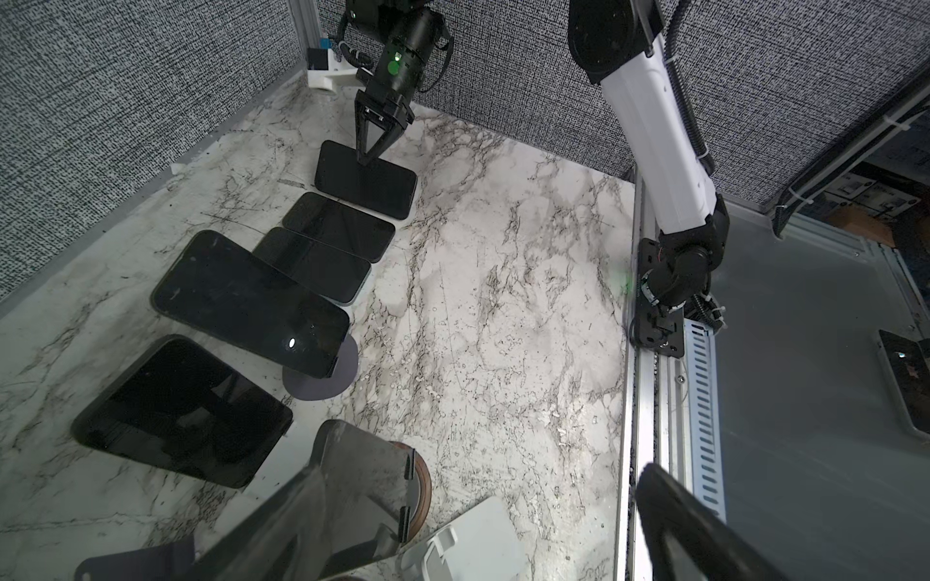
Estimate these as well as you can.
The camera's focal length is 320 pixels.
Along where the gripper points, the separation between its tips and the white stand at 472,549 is 12.0 cm.
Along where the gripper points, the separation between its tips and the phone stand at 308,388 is 22.7 cm.
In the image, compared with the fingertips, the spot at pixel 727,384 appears higher.
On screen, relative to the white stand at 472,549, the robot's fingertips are higher.
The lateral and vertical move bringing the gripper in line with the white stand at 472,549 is 0.3 cm left and 26.0 cm down.
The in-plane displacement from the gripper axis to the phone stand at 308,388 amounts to 18.9 cm left and 16.3 cm down.
